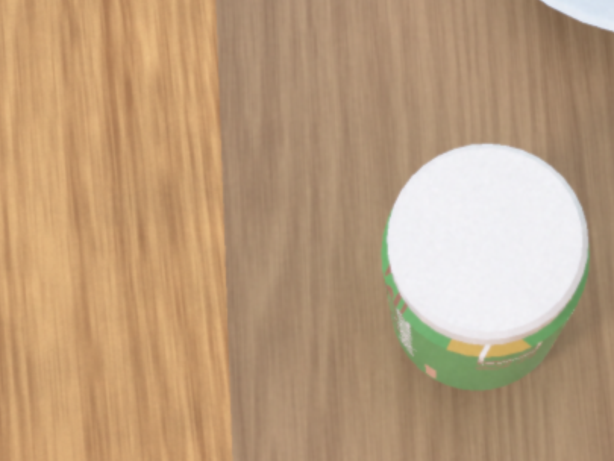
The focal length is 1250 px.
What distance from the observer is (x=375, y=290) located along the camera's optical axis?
48.1cm

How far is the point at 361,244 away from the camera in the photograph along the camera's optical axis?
486 mm

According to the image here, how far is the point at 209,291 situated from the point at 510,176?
0.160 metres

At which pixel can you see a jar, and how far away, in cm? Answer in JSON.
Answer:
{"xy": [484, 264], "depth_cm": 36.4}

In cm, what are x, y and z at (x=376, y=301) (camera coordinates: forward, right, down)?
(48.0, 2.7, 2.7)

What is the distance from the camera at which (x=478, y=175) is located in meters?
0.371

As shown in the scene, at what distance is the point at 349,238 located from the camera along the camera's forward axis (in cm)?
48.7

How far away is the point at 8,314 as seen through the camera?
0.495 m

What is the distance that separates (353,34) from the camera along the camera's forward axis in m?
0.507

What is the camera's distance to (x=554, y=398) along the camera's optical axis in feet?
1.524

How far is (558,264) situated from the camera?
36.2cm

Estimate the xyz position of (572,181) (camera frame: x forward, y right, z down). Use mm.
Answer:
(484, 104, -19)
